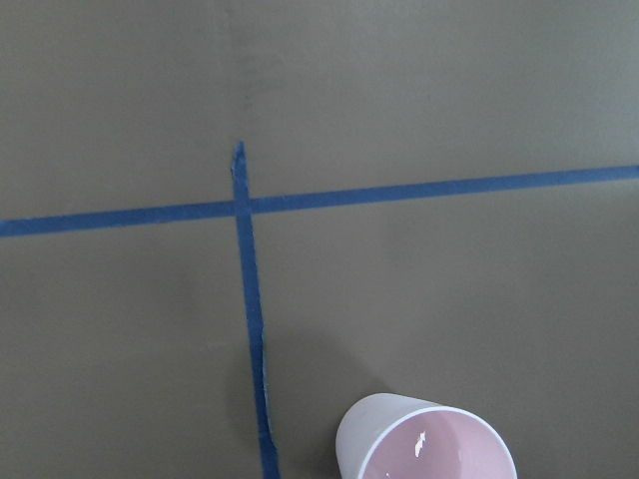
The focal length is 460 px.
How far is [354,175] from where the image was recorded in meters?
0.31

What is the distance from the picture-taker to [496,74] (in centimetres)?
33.5

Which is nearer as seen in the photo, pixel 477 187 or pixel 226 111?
pixel 226 111

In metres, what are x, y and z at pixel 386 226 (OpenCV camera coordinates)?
(0.044, -0.011, 0.306)

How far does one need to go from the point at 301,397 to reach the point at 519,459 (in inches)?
6.01

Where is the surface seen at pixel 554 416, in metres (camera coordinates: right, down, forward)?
(0.158, 0.118, 0.312)

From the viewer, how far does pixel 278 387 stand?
281 millimetres

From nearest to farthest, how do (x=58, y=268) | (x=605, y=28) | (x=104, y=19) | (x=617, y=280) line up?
(x=58, y=268), (x=104, y=19), (x=617, y=280), (x=605, y=28)

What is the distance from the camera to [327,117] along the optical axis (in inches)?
12.07

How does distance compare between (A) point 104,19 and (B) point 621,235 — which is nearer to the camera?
(A) point 104,19

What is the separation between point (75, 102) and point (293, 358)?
20.3cm

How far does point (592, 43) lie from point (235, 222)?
30.3 cm

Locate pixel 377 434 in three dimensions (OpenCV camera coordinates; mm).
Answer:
(26, 87, 210)

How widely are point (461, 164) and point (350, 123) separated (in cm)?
8.2

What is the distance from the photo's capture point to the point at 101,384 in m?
0.26

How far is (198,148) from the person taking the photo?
0.29m

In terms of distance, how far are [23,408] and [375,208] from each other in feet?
0.77

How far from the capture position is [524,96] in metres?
0.34

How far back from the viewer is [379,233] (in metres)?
0.30

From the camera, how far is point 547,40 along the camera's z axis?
34.6 cm

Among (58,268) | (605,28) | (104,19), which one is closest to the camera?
(58,268)

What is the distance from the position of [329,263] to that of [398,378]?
85mm

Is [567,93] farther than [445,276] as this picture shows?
Yes
